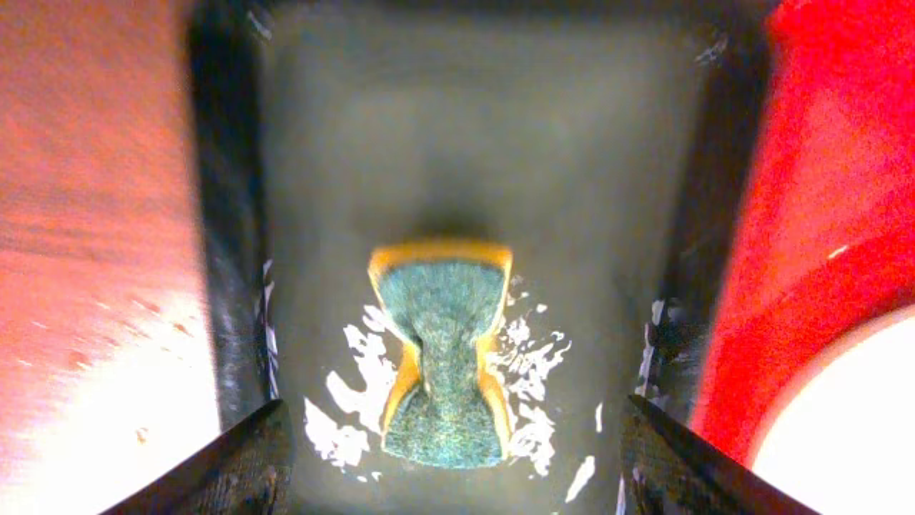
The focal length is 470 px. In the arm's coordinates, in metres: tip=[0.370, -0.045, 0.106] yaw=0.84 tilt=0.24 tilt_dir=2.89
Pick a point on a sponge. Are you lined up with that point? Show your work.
Sponge: pixel (439, 278)
Where the gripper would land: (482, 292)
Gap right in the picture ≈ -0.017 m
Gap up in the picture ≈ 0.005 m
Picture right, in the arm's axes = (cos(yaw), sin(yaw)) = (cos(0.84), sin(0.84)) = (0.667, 0.745)
Picture up, in the arm's axes = (-sin(yaw), cos(yaw)) = (-0.745, 0.667)
Move = gap right × picture right + gap up × picture up = -0.017 × (0.667, 0.745) + 0.005 × (-0.745, 0.667) = (-0.015, -0.009) m
Target = tip + move = (0.370, -0.045) + (-0.015, -0.009) = (0.355, -0.054) m
Length of the move = √((-0.015)² + (-0.009)²) = 0.017 m
Lined up (within 0.02 m)? 0.017 < 0.02, so yes
